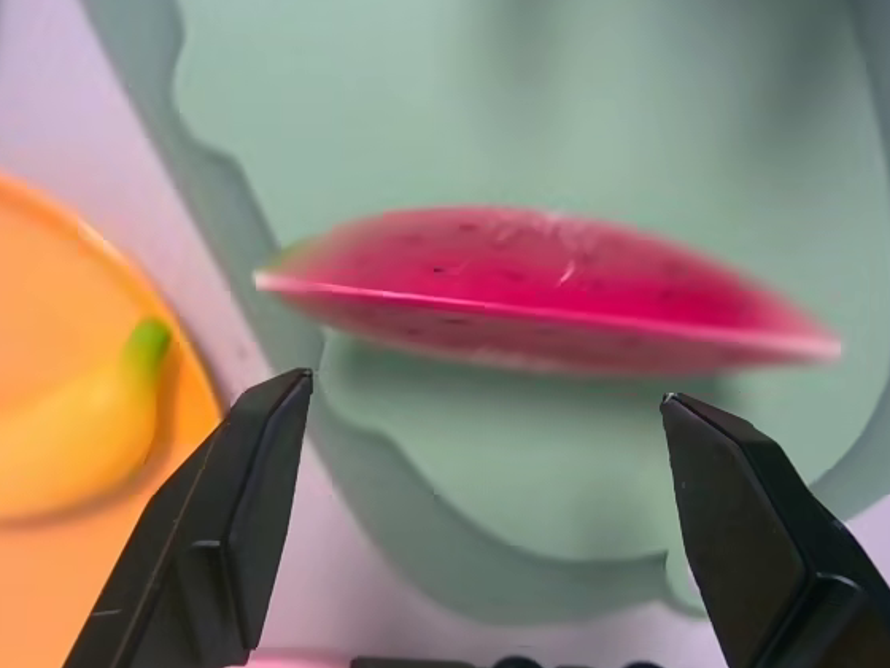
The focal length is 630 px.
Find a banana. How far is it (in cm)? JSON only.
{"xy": [46, 455], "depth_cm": 18.7}
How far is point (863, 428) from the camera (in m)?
0.201
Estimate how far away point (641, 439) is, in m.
0.207
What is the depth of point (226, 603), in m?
0.083
